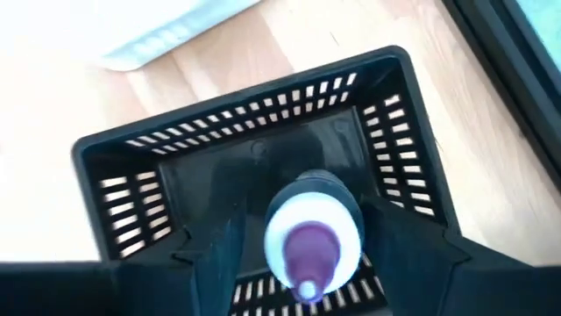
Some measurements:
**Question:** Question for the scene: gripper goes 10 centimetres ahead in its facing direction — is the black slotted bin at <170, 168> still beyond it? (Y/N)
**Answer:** N.

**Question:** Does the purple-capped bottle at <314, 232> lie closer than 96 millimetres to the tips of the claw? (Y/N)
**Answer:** Y.

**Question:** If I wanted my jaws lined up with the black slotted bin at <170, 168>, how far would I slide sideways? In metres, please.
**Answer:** Left by 0.079 metres.

